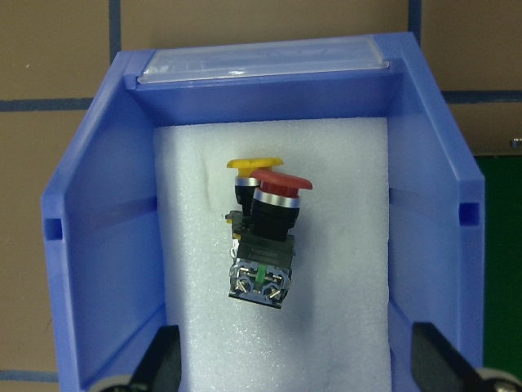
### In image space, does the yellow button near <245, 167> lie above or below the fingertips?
above

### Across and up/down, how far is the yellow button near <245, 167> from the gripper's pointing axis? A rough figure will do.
2 cm to the left, then 7 cm up

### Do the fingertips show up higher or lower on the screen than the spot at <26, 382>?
higher

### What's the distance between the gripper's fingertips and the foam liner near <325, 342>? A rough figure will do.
14 cm

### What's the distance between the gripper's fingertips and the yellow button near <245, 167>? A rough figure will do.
12 cm

